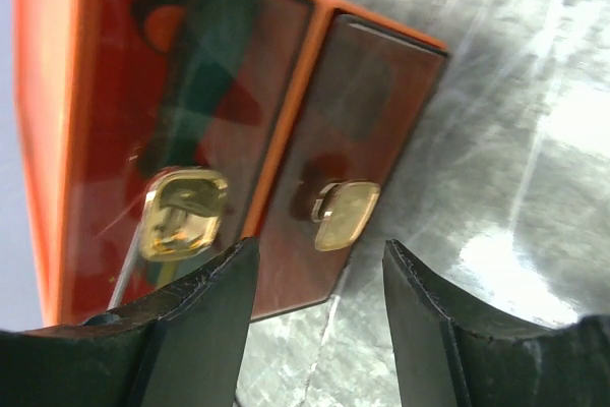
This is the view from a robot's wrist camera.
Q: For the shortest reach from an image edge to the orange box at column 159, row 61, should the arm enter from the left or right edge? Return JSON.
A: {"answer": "left"}
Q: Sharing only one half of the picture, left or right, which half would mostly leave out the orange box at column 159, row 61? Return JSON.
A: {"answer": "right"}
